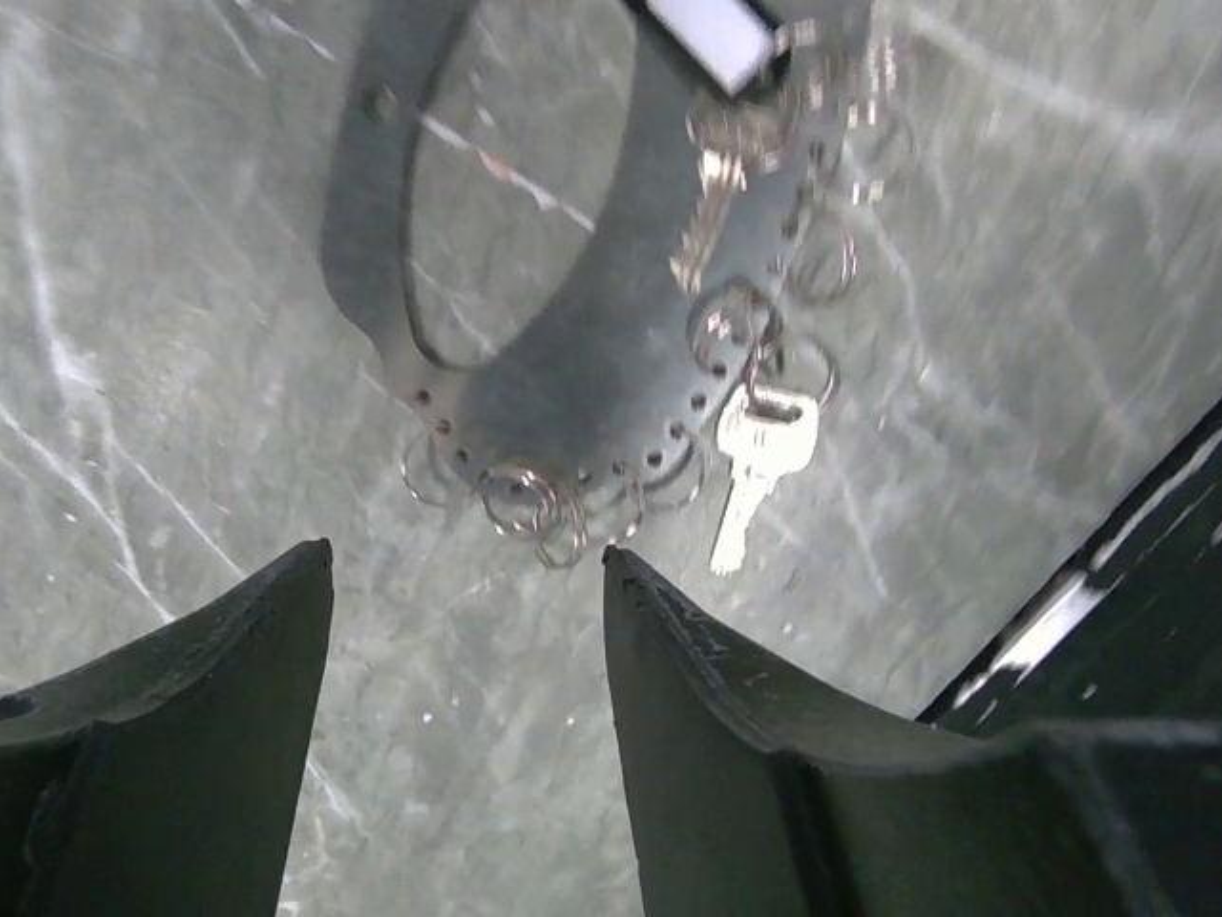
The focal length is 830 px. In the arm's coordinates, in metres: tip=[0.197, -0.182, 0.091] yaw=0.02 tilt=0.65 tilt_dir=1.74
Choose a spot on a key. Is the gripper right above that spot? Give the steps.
Key: at (768, 444)
Where the gripper would land: (512, 455)
Error right in the picture ~ 0.068 m
Error up in the picture ~ 0.007 m
Picture right, in the arm's axes = (cos(yaw), sin(yaw)) = (cos(0.02), sin(0.02)) = (1.000, 0.020)
Picture up, in the arm's axes = (-sin(yaw), cos(yaw)) = (-0.020, 1.000)
Move = error right * picture right + error up * picture up = 0.068 * (1.000, 0.020) + 0.007 * (-0.020, 1.000) = (0.068, 0.008) m
New position = tip + move = (0.197, -0.182) + (0.068, 0.008) = (0.265, -0.174) m
Length of the move = sqrt(0.068**2 + 0.008**2) = 0.068 m
Lined up (within 0.02 m)? 0.068 >= 0.02, so no
